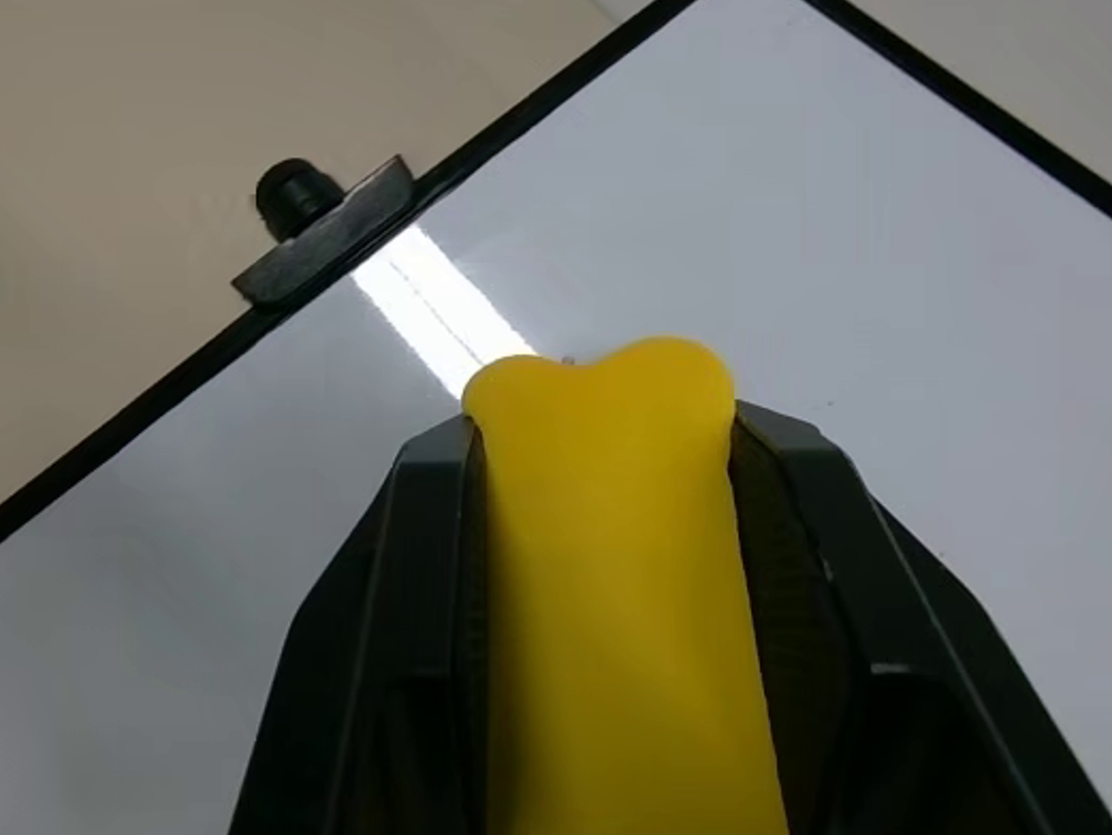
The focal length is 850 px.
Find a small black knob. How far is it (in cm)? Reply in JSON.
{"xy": [295, 193], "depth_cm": 13.2}
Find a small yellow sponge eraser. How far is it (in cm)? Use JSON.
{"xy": [626, 705], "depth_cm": 8.3}
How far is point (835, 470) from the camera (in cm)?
7.9
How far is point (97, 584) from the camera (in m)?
0.12
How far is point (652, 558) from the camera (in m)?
0.09
